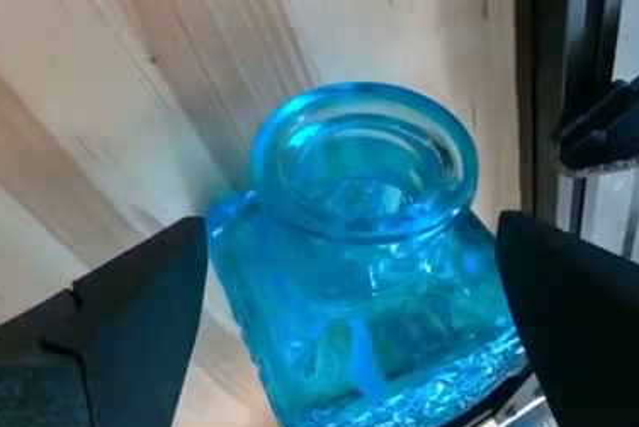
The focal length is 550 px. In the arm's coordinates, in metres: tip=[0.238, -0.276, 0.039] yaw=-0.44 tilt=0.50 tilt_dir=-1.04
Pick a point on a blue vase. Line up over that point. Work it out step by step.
Blue vase: pixel (352, 244)
Where the gripper would land: (312, 178)
Offset right in the picture ≈ 0.003 m
Offset up in the picture ≈ -0.009 m
Picture right, in the arm's axes = (cos(yaw), sin(yaw)) = (cos(-0.44), sin(-0.44)) = (0.905, -0.426)
Picture up, in the arm's axes = (-sin(yaw), cos(yaw)) = (0.426, 0.905)
Move = offset right * picture right + offset up * picture up = 0.003 * (0.905, -0.426) + (-0.009) * (0.426, 0.905) = (-0.001, -0.009) m
New position = tip + move = (0.238, -0.276) + (-0.001, -0.009) = (0.237, -0.285) m
Distance to move = sqrt((-0.001)^2 + (-0.009)^2) = 0.009 m
Lined up before moving (within 0.02 m)? 0.009 < 0.02, so yes
